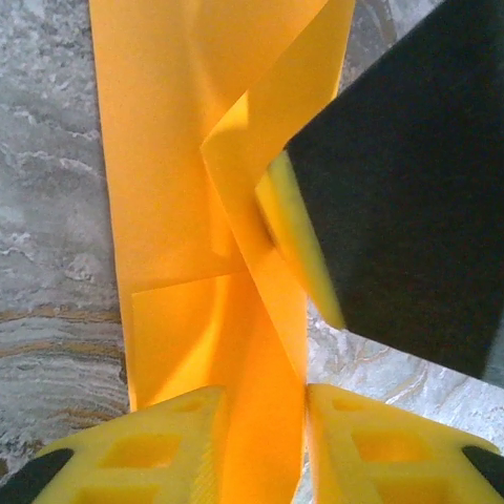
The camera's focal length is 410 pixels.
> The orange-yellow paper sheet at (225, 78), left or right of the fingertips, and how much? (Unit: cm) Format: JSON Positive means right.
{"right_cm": -1.1}
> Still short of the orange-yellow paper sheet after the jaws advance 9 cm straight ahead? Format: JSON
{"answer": false}
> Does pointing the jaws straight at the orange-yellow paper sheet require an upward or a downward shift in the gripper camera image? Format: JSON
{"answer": "up"}
